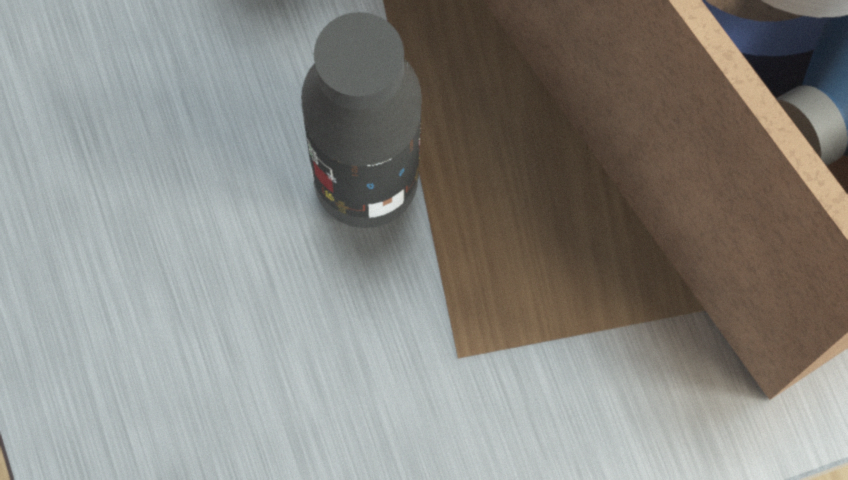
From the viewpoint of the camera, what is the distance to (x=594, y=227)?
691mm

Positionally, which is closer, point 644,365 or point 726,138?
point 726,138

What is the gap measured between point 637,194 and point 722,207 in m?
0.08

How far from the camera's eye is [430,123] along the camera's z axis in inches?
27.65

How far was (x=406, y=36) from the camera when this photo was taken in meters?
0.71

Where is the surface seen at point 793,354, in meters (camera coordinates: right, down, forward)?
(0.133, 0.041, 0.617)

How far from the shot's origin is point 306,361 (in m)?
0.68

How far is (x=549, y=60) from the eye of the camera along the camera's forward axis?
2.237 ft

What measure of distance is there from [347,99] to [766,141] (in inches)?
5.44

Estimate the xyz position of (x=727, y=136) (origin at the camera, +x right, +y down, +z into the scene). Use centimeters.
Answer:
(9.8, -3.4, 55.5)

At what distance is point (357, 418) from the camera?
2.198 feet

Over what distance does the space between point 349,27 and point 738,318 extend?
0.19 metres

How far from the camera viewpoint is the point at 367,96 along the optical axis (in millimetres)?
565

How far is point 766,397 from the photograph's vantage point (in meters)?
0.68

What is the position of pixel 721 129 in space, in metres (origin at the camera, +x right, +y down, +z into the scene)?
(0.097, -0.036, 0.556)

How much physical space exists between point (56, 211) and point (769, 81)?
0.955ft

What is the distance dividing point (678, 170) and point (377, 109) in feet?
0.38

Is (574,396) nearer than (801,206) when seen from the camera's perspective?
No

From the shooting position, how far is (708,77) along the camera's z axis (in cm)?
54.1

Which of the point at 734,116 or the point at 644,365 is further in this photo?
the point at 644,365

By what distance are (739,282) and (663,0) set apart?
13.2 centimetres
